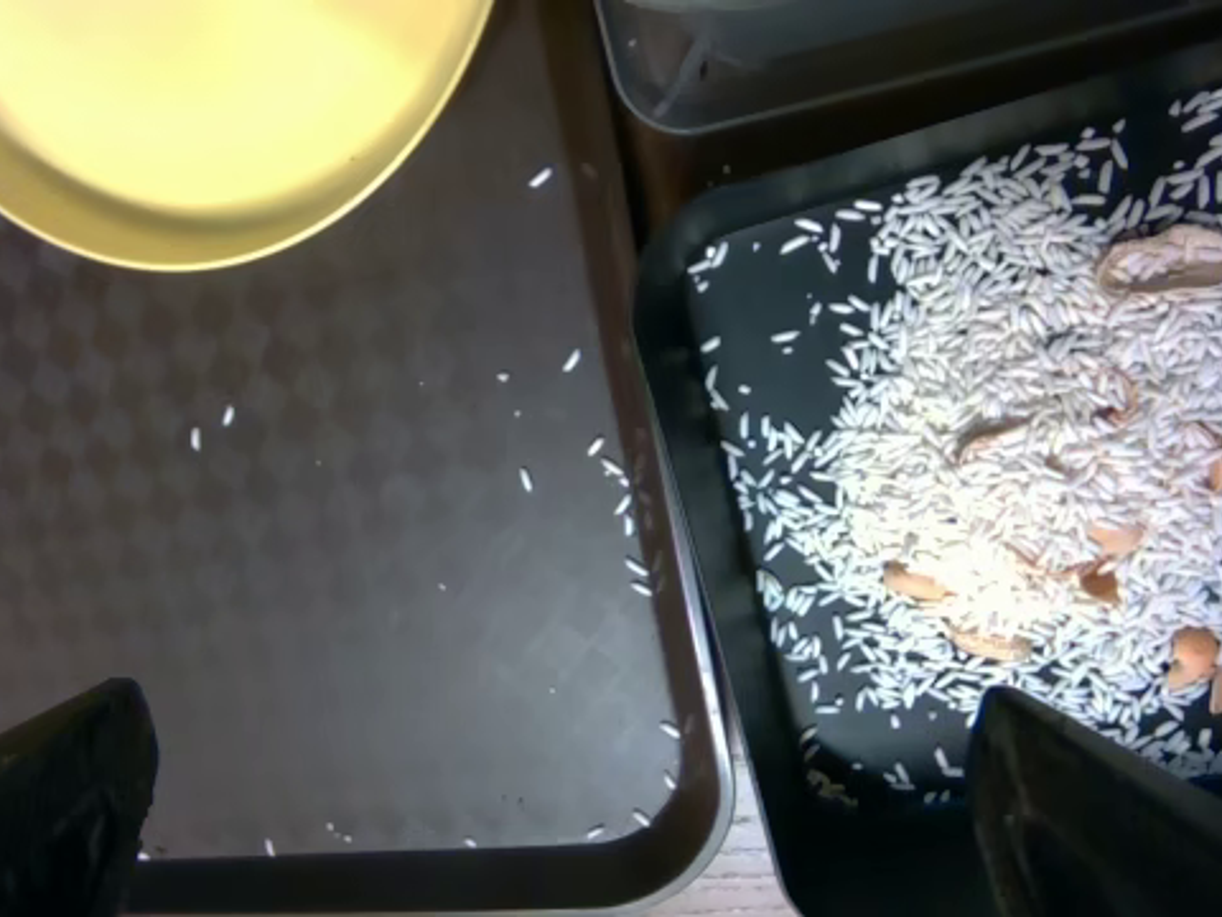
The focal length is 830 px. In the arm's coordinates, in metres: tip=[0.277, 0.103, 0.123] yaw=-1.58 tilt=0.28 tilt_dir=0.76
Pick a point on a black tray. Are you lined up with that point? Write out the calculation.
Black tray: at (882, 862)
Going straight down, the gripper lands at: (650, 475)
Error right in the picture ≈ 0.068 m
Error up in the picture ≈ -0.104 m
Picture right, in the arm's axes = (cos(yaw), sin(yaw)) = (cos(-1.58), sin(-1.58)) = (-0.009, -1.000)
Picture up, in the arm's axes = (-sin(yaw), cos(yaw)) = (1.000, -0.009)
Move = error right × picture right + error up × picture up = 0.068 × (-0.009, -1.000) + (-0.104) × (1.000, -0.009) = (-0.105, -0.067) m
New position = tip + move = (0.277, 0.103) + (-0.105, -0.067) = (0.172, 0.036) m
Distance to move = √((-0.105)² + (-0.067)²) = 0.125 m
Lined up (within 0.02 m)? 0.125 ≥ 0.02, so no
